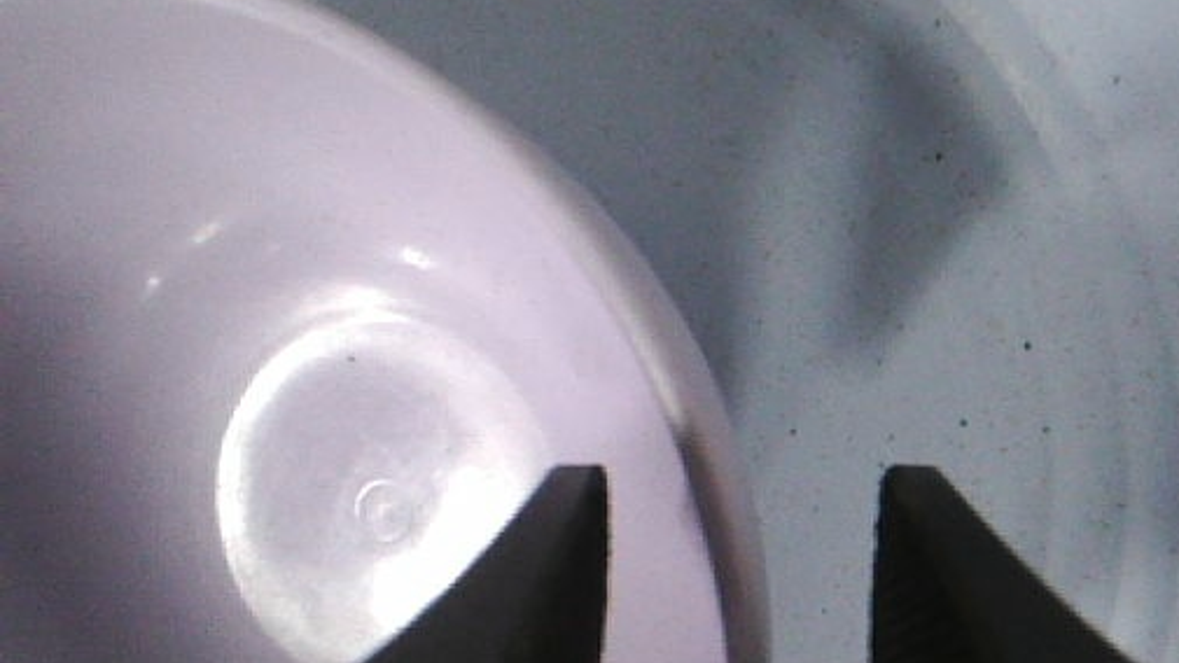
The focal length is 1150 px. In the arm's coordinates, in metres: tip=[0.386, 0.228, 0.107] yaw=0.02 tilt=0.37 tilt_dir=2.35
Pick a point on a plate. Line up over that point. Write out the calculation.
Plate: at (864, 24)
Where the gripper would land: (751, 557)
Gap right in the image ≈ 0.006 m
Gap up in the image ≈ 0.057 m
Image right, in the arm's axes = (cos(yaw), sin(yaw)) = (cos(0.02), sin(0.02)) = (1.000, 0.020)
Image up, in the arm's axes = (-sin(yaw), cos(yaw)) = (-0.020, 1.000)
Move = gap right × image right + gap up × image up = 0.006 × (1.000, 0.020) + 0.057 × (-0.020, 1.000) = (0.005, 0.057) m
New position = tip + move = (0.386, 0.228) + (0.005, 0.057) = (0.391, 0.285) m
Length of the move = √(0.005² + 0.057²) = 0.057 m
Lined up before moving (within 0.02 m)? 0.057 ≥ 0.02, so no
